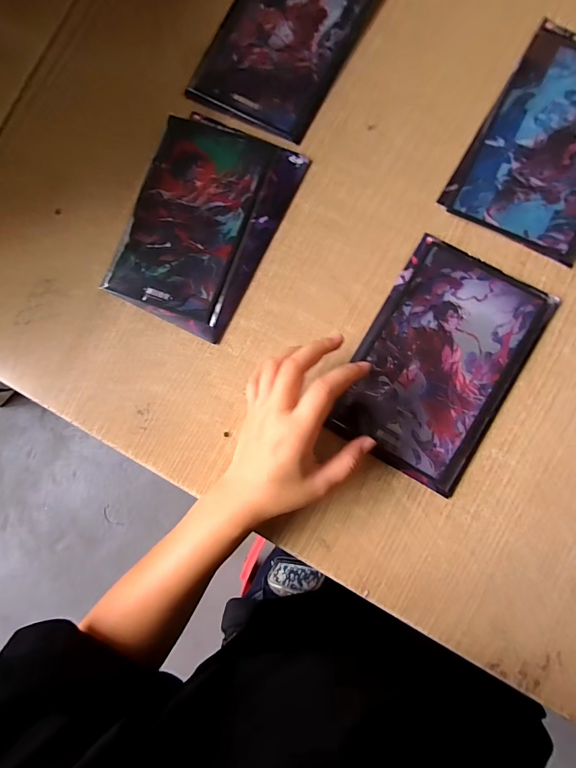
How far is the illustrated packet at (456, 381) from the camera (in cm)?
28.9
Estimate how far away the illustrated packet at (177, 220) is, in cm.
32.0
